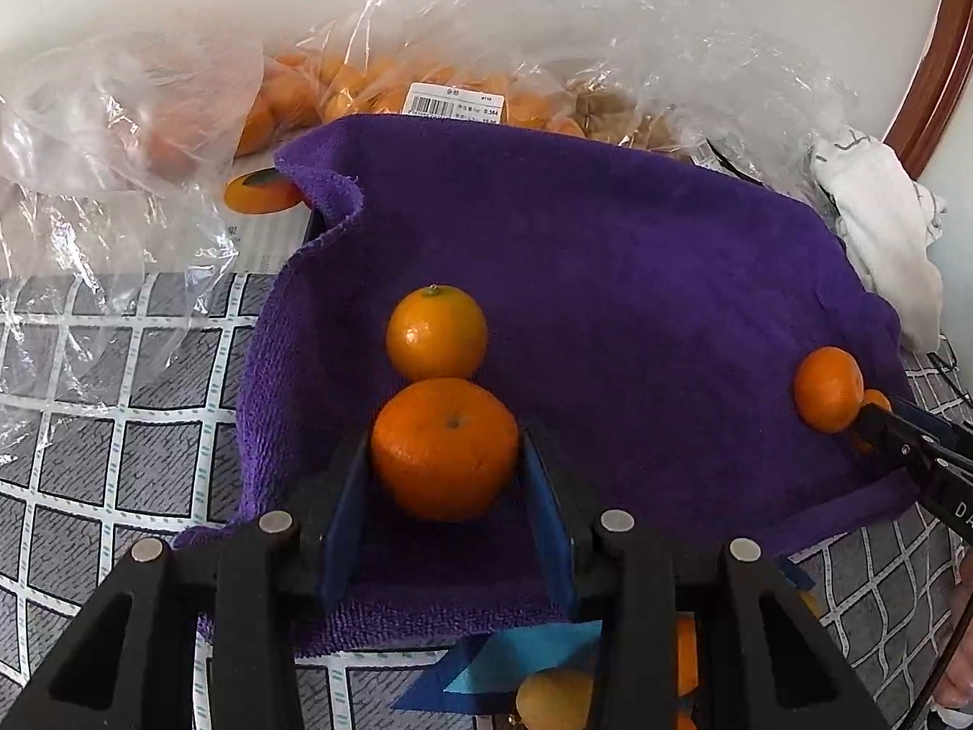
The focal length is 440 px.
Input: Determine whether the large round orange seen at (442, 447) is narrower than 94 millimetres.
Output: yes
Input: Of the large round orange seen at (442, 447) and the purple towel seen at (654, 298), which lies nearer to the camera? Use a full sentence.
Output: Weighing the large round orange seen at (442, 447) against the purple towel seen at (654, 298) for camera distance, the nearer is the large round orange.
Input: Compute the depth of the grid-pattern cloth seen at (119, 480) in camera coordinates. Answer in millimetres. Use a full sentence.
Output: The grid-pattern cloth seen at (119, 480) sits 119 millimetres from the camera.
